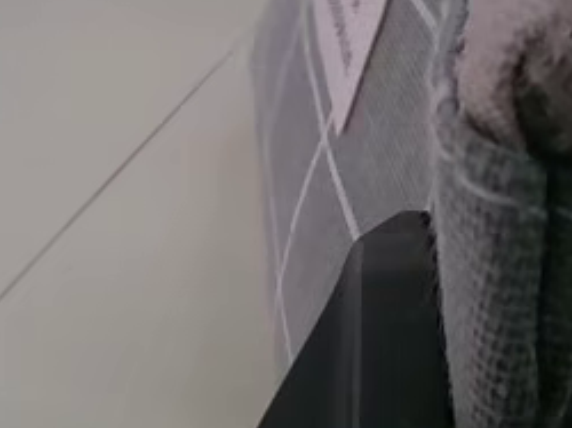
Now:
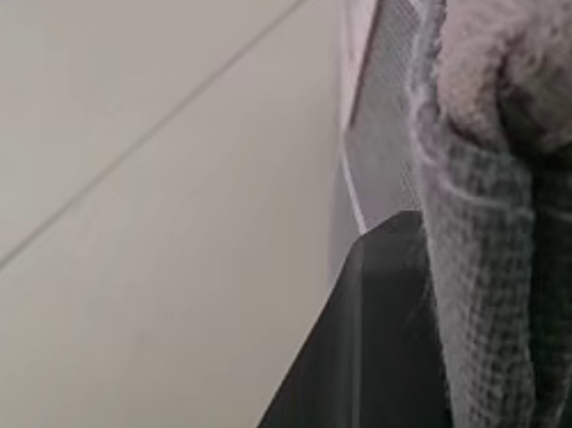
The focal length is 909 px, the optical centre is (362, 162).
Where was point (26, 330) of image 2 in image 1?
[159, 208]
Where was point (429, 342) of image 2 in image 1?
on the gripper
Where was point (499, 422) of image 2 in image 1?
on the gripper
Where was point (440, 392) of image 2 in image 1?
on the gripper
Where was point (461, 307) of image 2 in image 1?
on the gripper
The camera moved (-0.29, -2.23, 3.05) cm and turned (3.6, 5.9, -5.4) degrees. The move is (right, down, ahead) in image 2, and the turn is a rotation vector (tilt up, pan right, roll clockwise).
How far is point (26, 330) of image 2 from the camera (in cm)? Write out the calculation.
Match in image 1: (159, 208)
Lens distortion: small
Without the rotation = (159, 208) rotated by (-3.6, -5.9, 5.4) degrees = (51, 243)
Shift in y = 243 - 330 = -87 px
Pixels from centre = 243 - 162 = 81 px
Depth = (focal length · move down - pixels from centre · move ahead) / shift = (909 · (-2.23) - 81 · 3.05) / (-87) = (-2027.07 - 247.05) / (-87) = -2274.12 / (-87) = 26.1 cm
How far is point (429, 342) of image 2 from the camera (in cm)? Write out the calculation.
Match in image 1: it moves with the camera, so can't triangulate
Depth by eye ≈ 6.8 cm
